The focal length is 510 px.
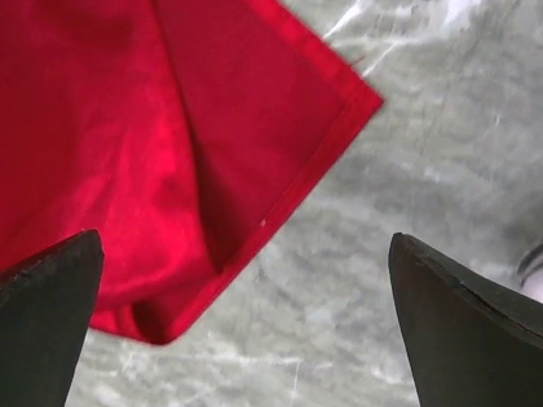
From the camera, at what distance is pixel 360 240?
0.713ft

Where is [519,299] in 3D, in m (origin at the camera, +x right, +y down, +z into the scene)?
(0.046, 0.018, 0.096)

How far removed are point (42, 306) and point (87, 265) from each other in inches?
1.12

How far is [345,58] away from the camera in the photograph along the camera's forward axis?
7.44 inches

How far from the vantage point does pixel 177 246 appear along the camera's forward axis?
0.710 feet

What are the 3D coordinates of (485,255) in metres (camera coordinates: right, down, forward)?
(0.086, 0.021, 0.207)

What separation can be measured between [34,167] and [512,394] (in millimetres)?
199

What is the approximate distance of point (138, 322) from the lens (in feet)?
0.81

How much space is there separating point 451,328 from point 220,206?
0.450 ft

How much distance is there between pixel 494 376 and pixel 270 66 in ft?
0.47

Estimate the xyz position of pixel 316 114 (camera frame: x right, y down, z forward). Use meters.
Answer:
(0.017, -0.035, 0.199)

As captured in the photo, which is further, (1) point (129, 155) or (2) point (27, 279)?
(1) point (129, 155)

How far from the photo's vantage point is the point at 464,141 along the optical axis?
0.19 metres

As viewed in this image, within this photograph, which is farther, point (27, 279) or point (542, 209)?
point (542, 209)

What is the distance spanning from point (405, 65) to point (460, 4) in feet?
0.09

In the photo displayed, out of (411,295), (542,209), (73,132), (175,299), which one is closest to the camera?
(411,295)

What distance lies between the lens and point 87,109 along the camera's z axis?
0.21 metres

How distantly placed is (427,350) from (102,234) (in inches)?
6.21

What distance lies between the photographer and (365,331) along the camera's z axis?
0.23m

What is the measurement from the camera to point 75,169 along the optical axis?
0.720 feet

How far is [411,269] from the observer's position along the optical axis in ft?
0.43

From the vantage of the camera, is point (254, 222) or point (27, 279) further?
point (254, 222)

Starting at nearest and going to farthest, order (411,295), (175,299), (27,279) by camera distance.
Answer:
(27,279), (411,295), (175,299)
